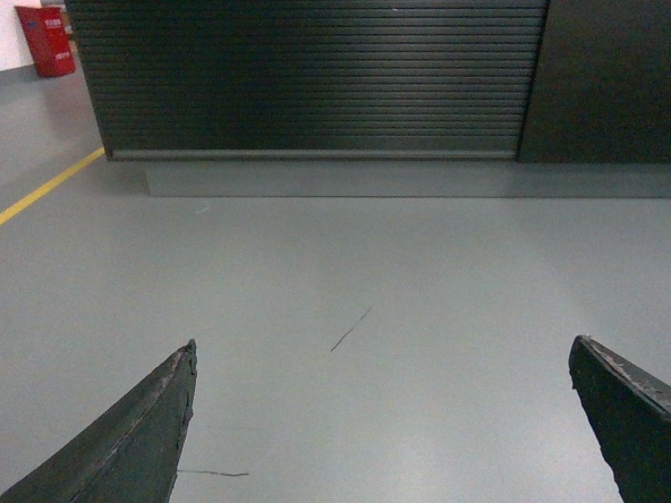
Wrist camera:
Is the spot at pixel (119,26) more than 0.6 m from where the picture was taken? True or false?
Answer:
true
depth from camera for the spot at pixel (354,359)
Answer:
Roughly 92 cm.
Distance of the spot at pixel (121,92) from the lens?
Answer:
About 141 cm from the camera.
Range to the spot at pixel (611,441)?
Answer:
The camera is 8 cm from the spot at pixel (611,441).
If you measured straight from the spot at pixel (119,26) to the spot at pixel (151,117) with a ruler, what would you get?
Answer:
About 26 cm.
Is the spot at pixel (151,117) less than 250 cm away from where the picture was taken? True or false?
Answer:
true
